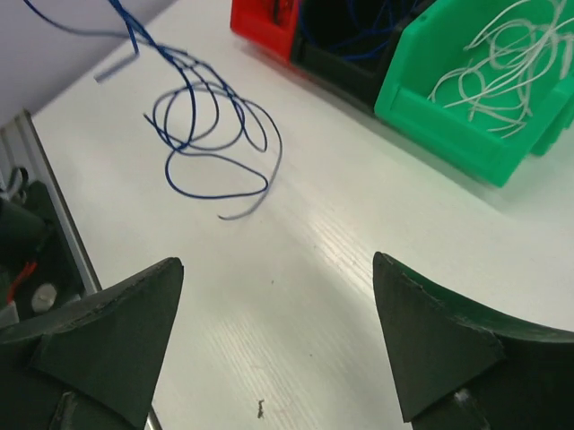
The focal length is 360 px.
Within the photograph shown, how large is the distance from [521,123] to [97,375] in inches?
12.46

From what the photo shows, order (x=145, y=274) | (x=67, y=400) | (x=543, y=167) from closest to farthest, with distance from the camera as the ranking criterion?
(x=67, y=400), (x=145, y=274), (x=543, y=167)

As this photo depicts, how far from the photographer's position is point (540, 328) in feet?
0.240

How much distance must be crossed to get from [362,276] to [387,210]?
59mm

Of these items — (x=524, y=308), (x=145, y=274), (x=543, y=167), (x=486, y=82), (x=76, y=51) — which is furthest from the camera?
(x=76, y=51)

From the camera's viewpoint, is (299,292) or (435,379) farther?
(299,292)

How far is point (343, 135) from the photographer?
13.21 inches

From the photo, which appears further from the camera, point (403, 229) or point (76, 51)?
point (76, 51)

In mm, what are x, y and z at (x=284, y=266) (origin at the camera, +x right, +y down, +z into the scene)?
(-3, 40, 292)

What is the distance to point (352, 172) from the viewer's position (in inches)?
12.33

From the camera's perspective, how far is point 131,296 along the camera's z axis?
10.1cm

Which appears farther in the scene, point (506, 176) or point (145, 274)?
point (506, 176)

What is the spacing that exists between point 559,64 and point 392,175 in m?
0.151

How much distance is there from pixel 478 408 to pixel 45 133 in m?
0.618

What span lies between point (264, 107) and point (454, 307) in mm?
341

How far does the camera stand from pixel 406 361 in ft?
0.356

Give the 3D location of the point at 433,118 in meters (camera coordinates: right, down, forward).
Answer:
(0.108, -0.074, 0.263)

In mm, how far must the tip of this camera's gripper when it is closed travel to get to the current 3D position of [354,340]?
130

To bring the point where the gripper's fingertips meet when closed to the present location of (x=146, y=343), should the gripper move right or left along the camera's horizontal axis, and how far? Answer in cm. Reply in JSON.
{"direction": "left", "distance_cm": 4.0}

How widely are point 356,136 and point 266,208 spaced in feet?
0.351

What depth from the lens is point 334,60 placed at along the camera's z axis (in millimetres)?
324

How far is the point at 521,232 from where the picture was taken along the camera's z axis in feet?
0.805

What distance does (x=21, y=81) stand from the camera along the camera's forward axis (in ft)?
1.781

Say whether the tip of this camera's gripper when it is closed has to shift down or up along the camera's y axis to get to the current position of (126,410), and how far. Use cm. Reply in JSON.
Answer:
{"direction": "down", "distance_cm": 3.5}

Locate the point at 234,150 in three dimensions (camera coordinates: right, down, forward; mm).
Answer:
(-57, -71, 373)

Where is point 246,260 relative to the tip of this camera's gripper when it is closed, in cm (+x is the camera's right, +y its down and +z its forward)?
(-3.2, 1.8, 15.7)

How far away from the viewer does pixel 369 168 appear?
0.309 m
